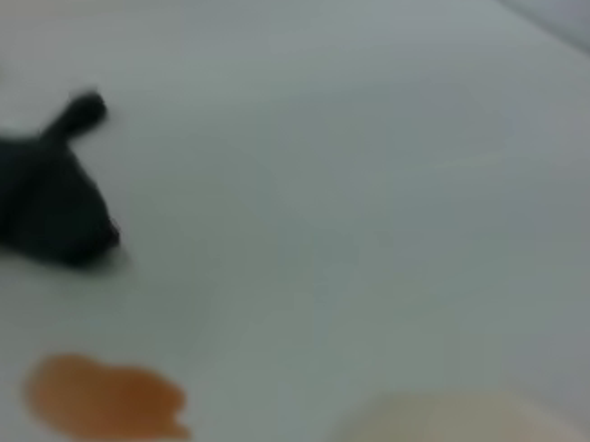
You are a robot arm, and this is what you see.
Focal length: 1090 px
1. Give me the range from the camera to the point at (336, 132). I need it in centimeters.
53.0 cm
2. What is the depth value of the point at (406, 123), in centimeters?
54.2 cm
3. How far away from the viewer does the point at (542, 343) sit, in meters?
0.405 m
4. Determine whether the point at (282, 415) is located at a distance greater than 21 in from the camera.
no
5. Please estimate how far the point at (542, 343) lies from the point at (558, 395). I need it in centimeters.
3.0 cm
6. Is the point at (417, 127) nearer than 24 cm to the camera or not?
no
